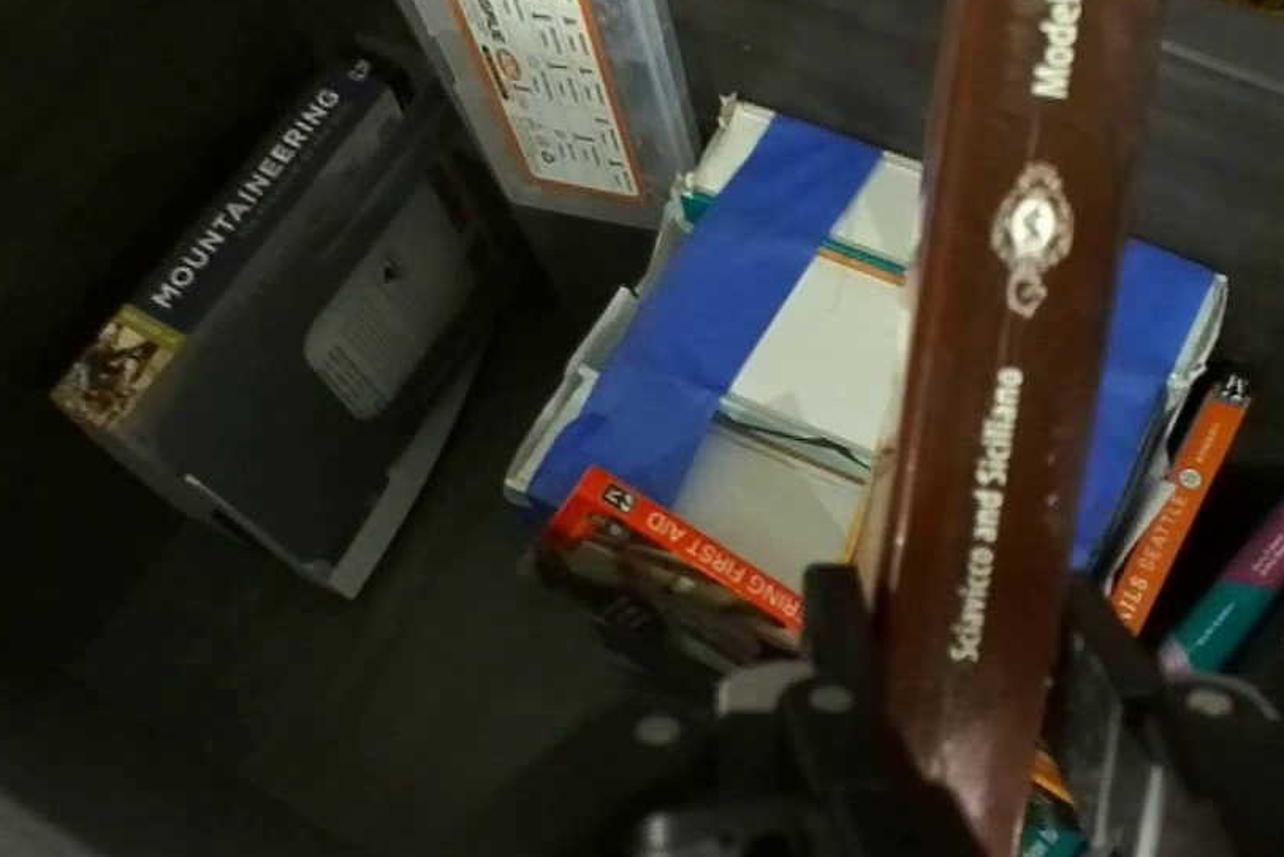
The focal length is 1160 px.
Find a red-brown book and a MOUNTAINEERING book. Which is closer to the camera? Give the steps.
Red-brown book: pixel (1020, 333), depth ≈ 14.9 cm
MOUNTAINEERING book: pixel (276, 309), depth ≈ 53.7 cm
Depths: 14.9 < 53.7
Closer: red-brown book
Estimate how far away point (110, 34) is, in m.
0.49
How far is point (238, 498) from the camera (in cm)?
55.1
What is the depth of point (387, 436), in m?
0.63
